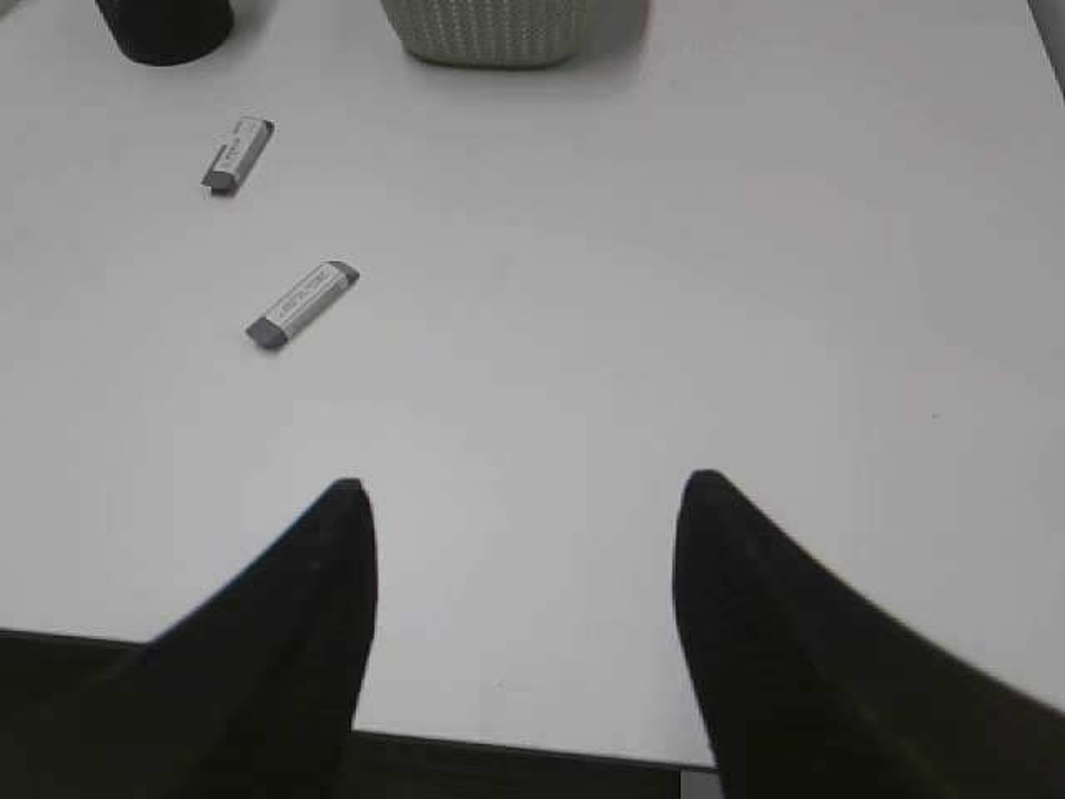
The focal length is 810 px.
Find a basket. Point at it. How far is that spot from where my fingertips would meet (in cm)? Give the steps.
Where the fingertips would meet: at (528, 540), depth ~ 12.1 cm
Basket: at (520, 34), depth ~ 49.1 cm
Forward = object depth - fingertip depth = 49.1 - 12.1 = 37.0 cm
Right of the fingertips ~ -0.8 cm
Down from the fingertips ~ -22.6 cm
Straight-line distance = sqrt(forward**2 + right**2 + down**2) = sqrt(37.0**2 + (-0.8)**2 + (-22.6)**2) = 43.4 cm
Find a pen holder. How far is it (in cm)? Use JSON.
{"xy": [157, 32], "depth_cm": 51.3}
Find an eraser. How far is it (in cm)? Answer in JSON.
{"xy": [235, 158], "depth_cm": 47.0}
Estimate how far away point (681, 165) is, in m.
0.471
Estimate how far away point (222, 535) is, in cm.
35.8
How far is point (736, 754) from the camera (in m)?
0.096
